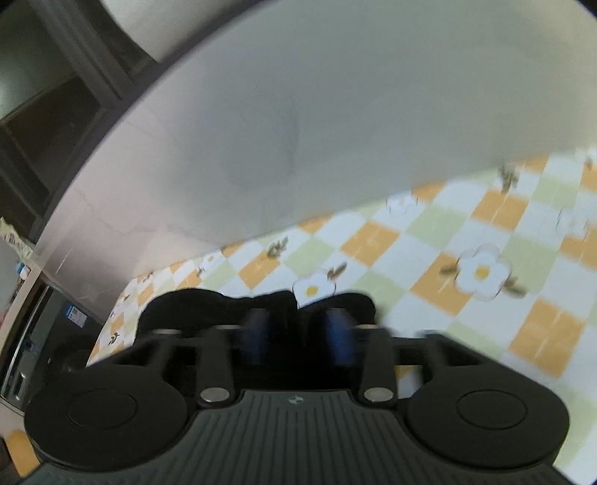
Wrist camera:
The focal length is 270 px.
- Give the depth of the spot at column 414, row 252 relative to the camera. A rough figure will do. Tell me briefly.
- The spot at column 414, row 252 sits about 0.25 meters away.
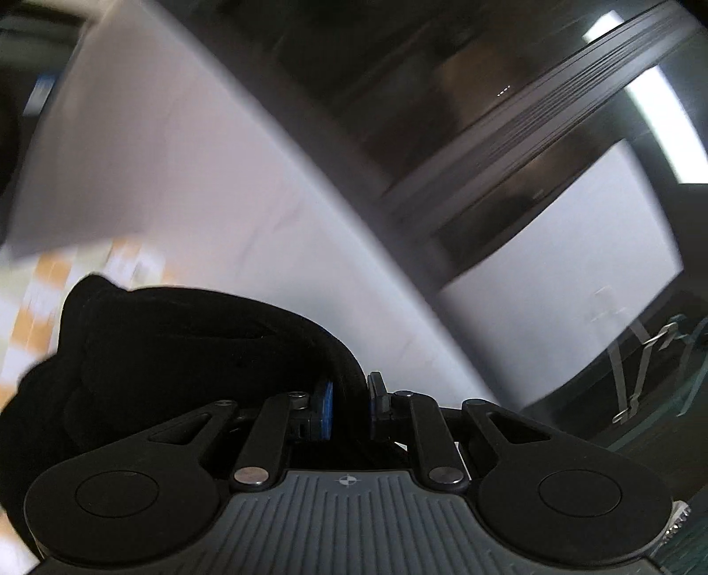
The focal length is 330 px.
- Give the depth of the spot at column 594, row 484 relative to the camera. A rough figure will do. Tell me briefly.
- The spot at column 594, row 484 sits about 0.05 meters away.
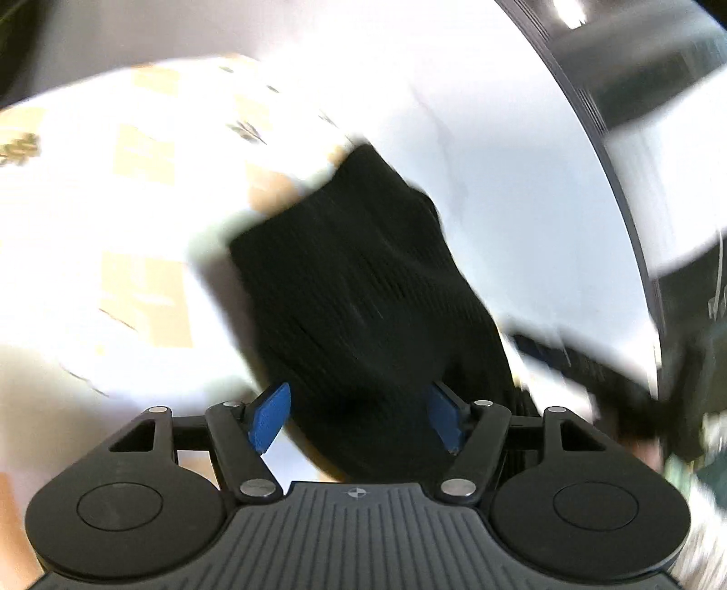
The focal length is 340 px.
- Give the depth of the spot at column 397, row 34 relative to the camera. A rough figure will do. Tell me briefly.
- The spot at column 397, row 34 sits about 0.31 meters away.
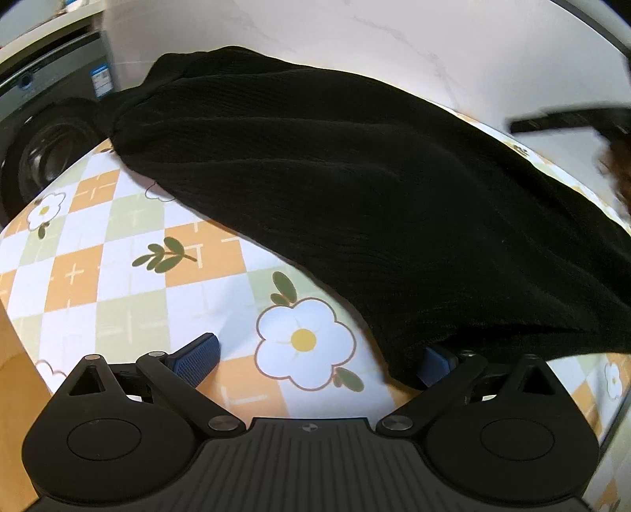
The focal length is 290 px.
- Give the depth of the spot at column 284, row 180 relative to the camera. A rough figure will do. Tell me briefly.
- The spot at column 284, row 180 sits about 0.19 meters away.
